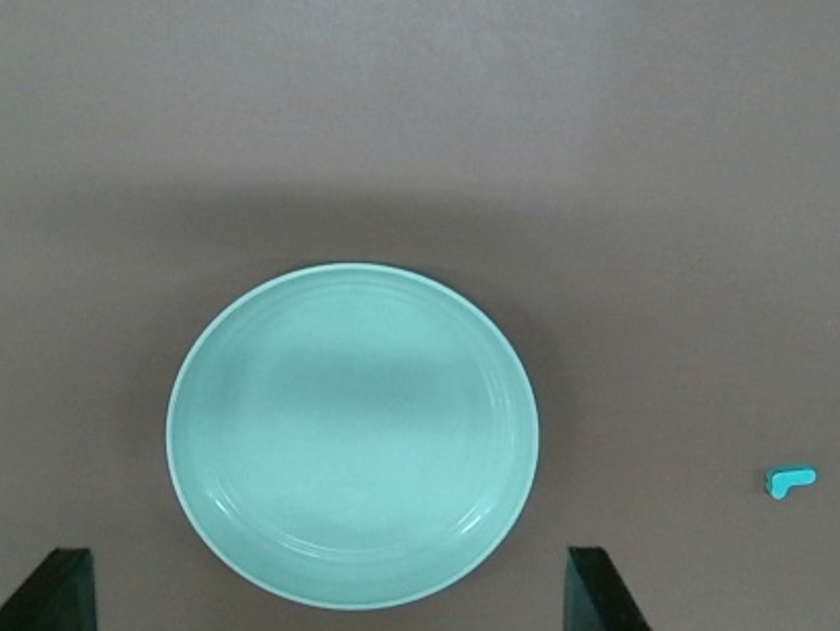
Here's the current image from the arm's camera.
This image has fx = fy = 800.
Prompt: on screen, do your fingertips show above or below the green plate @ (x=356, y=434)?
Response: Below.

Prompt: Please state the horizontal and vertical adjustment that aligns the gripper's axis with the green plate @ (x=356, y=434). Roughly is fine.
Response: Left by 5 mm, down by 58 mm.

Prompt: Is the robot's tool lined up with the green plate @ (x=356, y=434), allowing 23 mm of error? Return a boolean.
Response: False

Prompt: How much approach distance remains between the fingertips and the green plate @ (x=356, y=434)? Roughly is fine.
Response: 277 mm.

